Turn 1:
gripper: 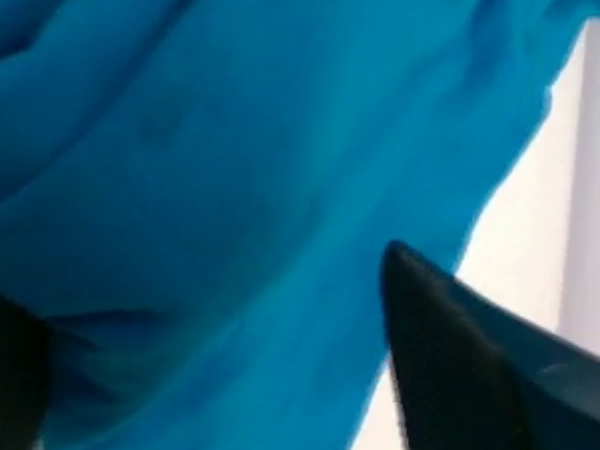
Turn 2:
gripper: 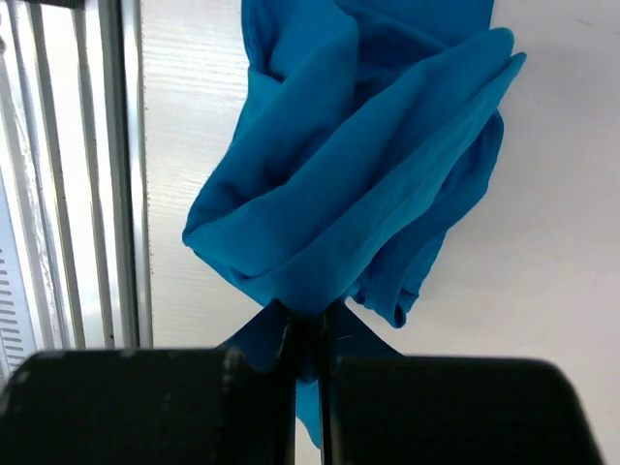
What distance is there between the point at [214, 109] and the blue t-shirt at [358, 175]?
~7.2in
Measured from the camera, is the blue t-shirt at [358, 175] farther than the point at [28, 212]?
no
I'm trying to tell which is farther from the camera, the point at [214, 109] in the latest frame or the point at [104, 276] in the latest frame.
the point at [104, 276] in the latest frame
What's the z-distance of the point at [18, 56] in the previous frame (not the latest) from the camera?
~4.2in
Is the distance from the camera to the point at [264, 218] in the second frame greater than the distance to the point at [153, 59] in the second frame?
no
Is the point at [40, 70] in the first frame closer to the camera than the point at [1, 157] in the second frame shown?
yes
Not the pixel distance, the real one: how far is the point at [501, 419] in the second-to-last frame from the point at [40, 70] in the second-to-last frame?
~3.0in
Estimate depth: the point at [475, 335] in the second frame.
~14.0in
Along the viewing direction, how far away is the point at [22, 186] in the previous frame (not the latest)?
~4.4in
